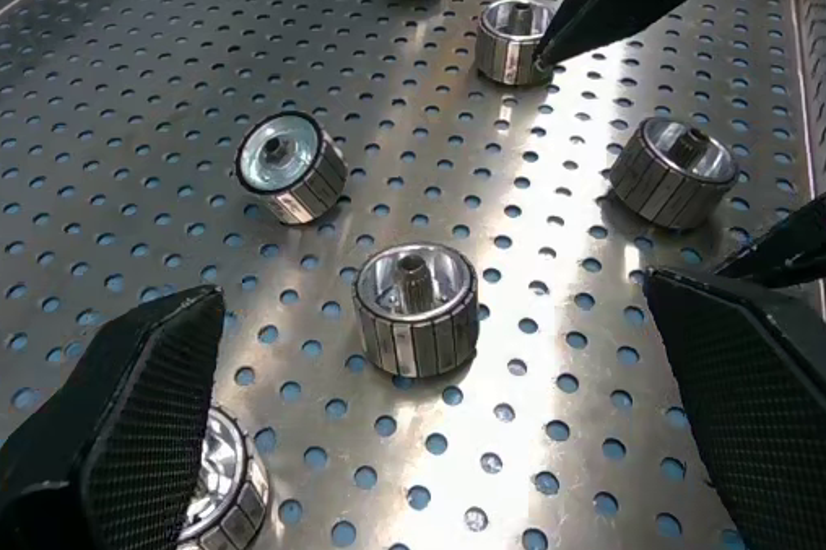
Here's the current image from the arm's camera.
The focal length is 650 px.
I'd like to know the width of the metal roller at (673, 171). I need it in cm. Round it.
4cm

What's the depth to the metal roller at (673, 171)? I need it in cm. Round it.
21cm

